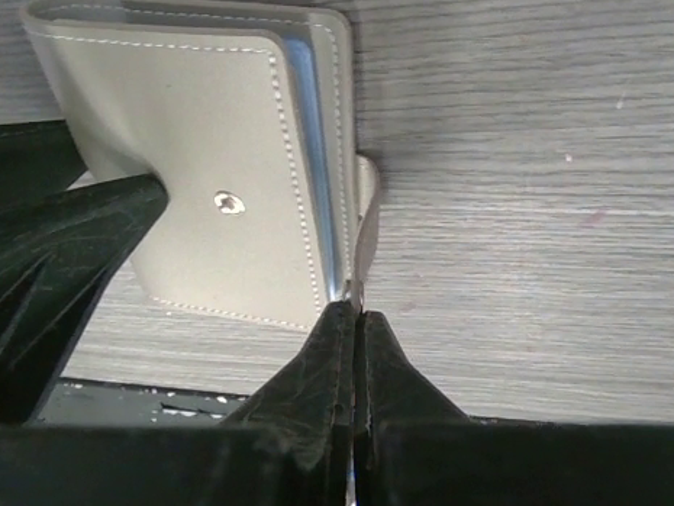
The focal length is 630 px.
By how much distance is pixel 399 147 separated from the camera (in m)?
0.172

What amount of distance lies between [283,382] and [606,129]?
106 mm

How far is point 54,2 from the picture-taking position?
161 millimetres

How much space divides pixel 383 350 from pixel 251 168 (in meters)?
0.073

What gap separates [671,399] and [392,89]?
0.158m

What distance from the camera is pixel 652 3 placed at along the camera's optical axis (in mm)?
129

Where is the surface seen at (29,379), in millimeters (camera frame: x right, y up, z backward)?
(-81, -33, -170)

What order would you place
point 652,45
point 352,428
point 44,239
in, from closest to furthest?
point 352,428, point 652,45, point 44,239

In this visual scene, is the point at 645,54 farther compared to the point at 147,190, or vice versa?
the point at 147,190

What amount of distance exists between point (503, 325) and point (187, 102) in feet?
0.420

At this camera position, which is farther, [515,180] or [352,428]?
[515,180]

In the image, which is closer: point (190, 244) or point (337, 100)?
point (337, 100)

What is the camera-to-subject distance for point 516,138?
16.0 cm

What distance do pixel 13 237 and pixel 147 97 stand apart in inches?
1.78

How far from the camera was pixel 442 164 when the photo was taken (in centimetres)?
17.2

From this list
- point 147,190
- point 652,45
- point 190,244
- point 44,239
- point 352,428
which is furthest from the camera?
point 190,244

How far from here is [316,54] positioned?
144 millimetres

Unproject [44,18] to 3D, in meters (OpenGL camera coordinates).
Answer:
(-0.072, 0.058, -0.156)

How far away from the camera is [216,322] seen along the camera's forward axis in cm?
25.7

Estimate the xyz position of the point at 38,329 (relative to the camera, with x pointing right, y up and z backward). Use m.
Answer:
(-0.080, -0.021, -0.172)

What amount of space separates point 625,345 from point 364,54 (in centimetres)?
13.3

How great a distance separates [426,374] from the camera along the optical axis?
248 mm

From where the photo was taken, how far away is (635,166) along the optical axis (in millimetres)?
157
